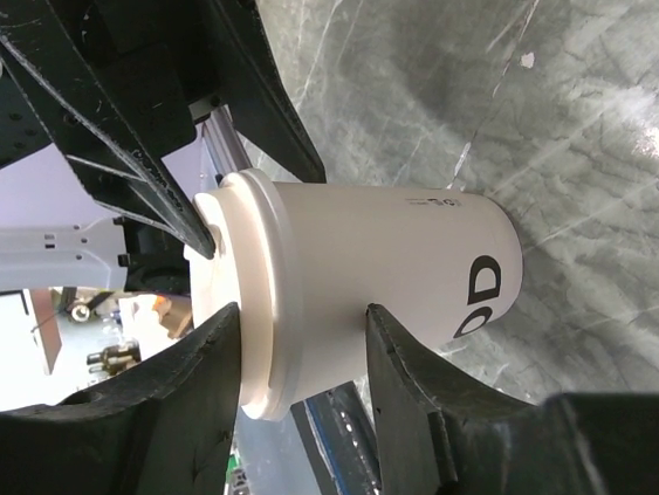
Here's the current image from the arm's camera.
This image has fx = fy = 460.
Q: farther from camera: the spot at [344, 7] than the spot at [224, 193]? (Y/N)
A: Y
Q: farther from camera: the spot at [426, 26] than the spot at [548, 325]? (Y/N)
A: Y
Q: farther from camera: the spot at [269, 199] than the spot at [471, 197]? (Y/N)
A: N
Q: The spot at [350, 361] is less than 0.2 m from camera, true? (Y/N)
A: Y
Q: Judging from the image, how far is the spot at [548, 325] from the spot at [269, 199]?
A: It comes to 0.120 m.
